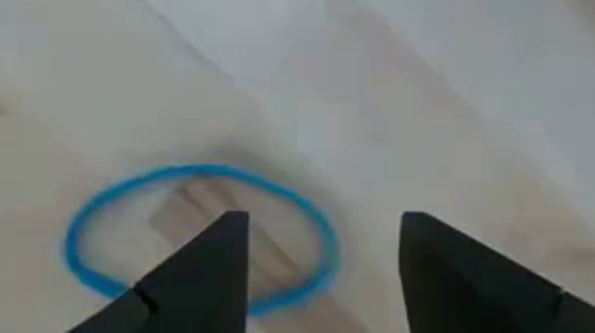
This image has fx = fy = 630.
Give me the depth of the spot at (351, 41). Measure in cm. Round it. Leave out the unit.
18
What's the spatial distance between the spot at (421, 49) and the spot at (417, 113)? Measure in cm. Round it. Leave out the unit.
2
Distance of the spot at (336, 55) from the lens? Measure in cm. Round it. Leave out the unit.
18
